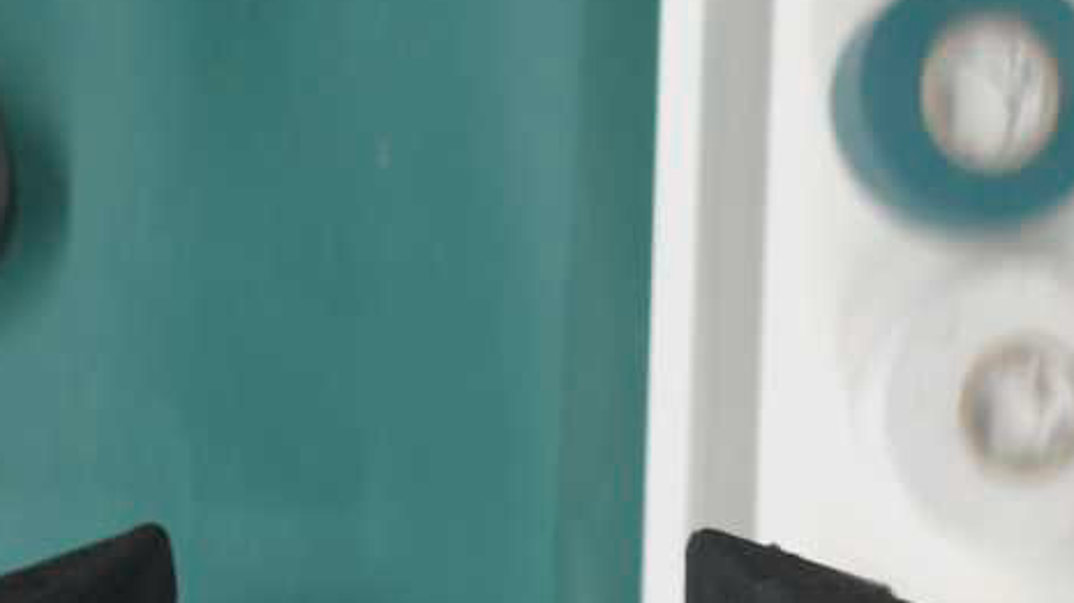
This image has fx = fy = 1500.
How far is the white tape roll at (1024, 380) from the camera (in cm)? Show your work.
Actual span ≈ 7.7 cm
Opposite edges: (1022, 262), (1022, 551)
Span in the image = 551 - 262 = 289 px
Distance = focal length * actual span / span in the image = 1500 * 7.7 / 289 = 40.0 cm
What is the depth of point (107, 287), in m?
0.363
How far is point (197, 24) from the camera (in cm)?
36.7
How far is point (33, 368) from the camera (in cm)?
36.1
